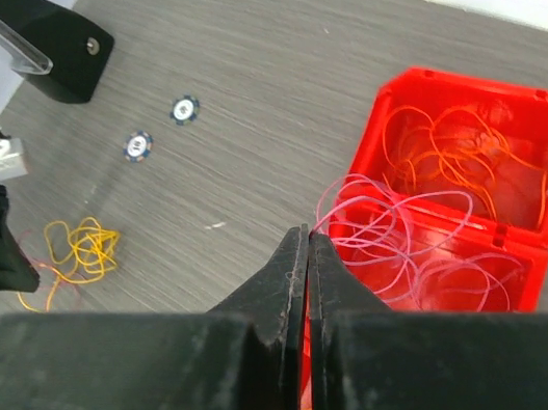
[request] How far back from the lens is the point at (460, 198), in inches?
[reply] 15.8in
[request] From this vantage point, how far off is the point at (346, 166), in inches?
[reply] 18.0in
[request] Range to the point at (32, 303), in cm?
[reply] 57.1cm
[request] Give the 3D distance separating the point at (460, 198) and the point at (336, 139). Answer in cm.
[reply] 14.1cm
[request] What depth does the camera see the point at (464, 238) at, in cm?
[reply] 32.1cm
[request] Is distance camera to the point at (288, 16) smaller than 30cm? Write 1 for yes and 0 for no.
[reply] 0
